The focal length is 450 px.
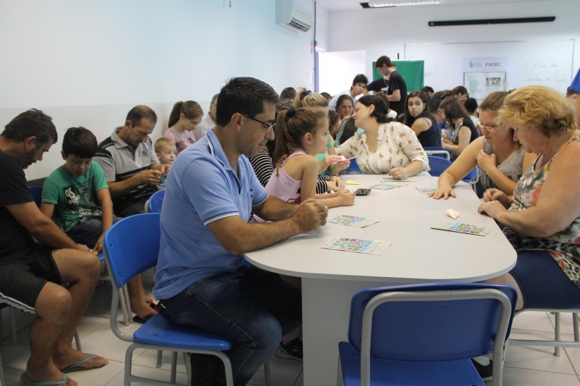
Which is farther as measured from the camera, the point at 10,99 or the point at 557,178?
the point at 10,99

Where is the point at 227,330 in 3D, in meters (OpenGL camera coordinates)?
(-0.21, -0.46, -1.52)

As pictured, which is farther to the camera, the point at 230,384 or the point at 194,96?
the point at 194,96

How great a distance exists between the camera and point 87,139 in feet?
8.50

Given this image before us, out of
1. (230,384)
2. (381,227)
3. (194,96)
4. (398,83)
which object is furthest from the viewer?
(398,83)

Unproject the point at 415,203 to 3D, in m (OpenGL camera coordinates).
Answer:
(0.64, -0.05, -2.31)

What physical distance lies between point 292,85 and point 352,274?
6751 mm

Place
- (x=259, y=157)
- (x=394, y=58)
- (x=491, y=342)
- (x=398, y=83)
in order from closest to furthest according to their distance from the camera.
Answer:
1. (x=491, y=342)
2. (x=259, y=157)
3. (x=398, y=83)
4. (x=394, y=58)

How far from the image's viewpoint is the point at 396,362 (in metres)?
1.42

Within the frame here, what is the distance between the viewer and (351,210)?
2164 mm

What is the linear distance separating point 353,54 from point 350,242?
9.14 metres

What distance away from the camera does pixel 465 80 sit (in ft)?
33.2

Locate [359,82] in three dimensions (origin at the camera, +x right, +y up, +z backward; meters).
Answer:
(1.15, 1.84, -7.52)

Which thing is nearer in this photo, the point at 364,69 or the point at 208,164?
the point at 208,164

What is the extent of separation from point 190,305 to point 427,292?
0.83 m

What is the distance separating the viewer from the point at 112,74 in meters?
3.62

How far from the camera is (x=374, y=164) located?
336 centimetres

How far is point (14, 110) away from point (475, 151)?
2795 millimetres

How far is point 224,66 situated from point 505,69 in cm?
716

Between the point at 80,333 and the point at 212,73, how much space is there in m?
3.36

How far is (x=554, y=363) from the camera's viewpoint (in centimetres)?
223

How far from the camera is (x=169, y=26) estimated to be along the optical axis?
4326 millimetres

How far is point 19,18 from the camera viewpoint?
112 inches
